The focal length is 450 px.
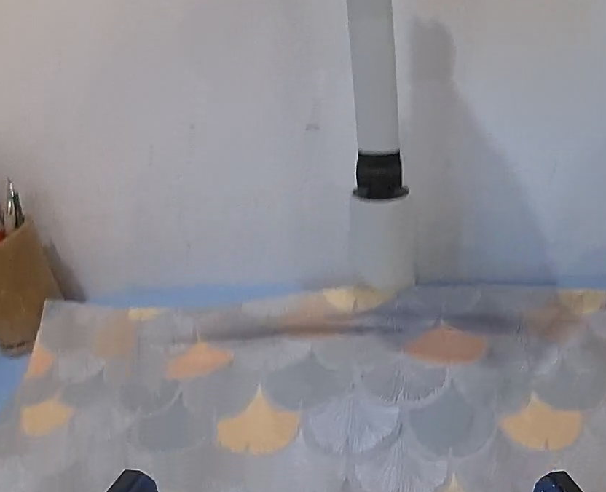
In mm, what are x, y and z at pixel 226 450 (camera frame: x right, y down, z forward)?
(-50, 126, 257)

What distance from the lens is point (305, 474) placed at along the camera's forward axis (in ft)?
0.766

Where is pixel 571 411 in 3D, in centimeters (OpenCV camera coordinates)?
(17.9, 10.3, 24.4)

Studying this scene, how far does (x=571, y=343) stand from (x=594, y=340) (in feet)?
0.077

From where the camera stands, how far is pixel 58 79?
0.377 meters

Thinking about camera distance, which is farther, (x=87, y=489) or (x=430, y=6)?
(x=430, y=6)

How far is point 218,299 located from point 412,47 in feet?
0.960

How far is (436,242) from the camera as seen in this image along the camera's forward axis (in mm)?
399

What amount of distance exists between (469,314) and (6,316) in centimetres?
42.9

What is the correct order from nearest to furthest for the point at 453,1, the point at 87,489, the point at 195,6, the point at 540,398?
the point at 87,489
the point at 540,398
the point at 453,1
the point at 195,6

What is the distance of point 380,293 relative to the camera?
32.2 centimetres

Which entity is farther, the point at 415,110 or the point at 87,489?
the point at 415,110

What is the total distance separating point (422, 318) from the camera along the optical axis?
0.316 m

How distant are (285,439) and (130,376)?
15.2 centimetres

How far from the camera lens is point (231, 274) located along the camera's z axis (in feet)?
1.449

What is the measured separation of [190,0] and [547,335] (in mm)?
401

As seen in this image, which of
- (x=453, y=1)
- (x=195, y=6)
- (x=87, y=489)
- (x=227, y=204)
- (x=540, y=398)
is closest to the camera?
(x=87, y=489)

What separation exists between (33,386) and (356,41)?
1.255 ft

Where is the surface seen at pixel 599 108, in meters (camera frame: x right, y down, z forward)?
(0.252, -0.137, 0.321)

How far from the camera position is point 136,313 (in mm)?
385

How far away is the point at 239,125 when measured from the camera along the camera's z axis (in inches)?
14.97

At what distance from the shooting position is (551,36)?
0.305m

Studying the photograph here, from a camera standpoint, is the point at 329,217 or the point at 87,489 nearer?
the point at 87,489
